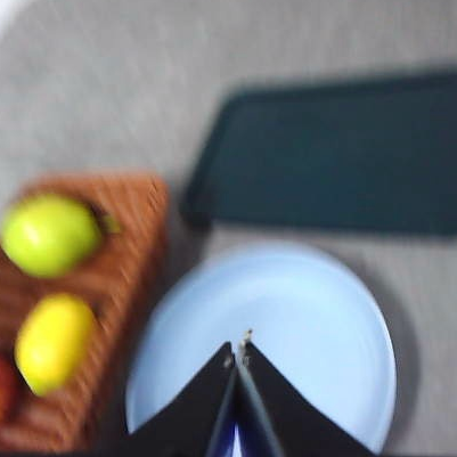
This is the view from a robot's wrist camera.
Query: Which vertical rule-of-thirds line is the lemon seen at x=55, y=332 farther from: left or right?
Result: Right.
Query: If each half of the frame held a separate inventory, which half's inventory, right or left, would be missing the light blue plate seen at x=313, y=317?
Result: Left.
